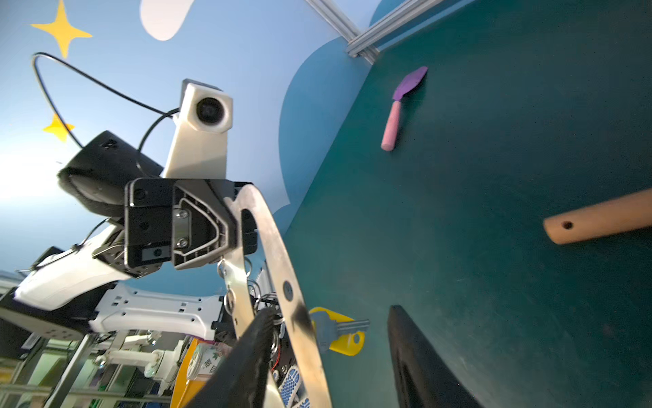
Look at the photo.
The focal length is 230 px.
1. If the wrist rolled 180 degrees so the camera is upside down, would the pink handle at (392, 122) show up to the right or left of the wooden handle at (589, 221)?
right
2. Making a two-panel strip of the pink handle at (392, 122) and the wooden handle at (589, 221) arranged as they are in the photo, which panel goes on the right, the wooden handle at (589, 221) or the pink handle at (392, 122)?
the wooden handle
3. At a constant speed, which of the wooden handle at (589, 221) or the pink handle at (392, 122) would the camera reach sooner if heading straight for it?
the wooden handle
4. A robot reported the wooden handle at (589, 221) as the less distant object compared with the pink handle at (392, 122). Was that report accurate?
yes
